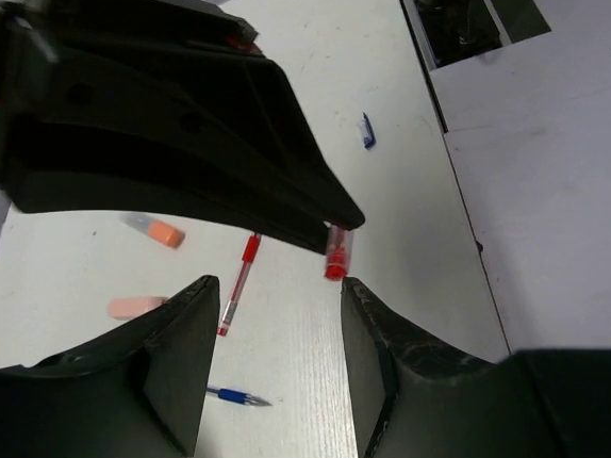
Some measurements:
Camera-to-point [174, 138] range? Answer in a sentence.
Point [174, 138] has a depth from the camera of 0.134 m.
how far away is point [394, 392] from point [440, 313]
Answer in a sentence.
The estimated distance from point [394, 392] to point [440, 313] is 0.319 m.
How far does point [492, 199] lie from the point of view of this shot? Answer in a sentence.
Seen from the camera, point [492, 199] lies at a depth of 0.390 m.
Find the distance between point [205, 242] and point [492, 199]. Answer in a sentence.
The distance from point [205, 242] to point [492, 199] is 0.316 m.
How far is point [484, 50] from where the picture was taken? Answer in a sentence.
Judging by eye, point [484, 50] is 0.465 m from the camera.
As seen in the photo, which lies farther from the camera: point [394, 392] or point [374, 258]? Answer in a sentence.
Of the two, point [394, 392] and point [374, 258], the farther is point [374, 258].
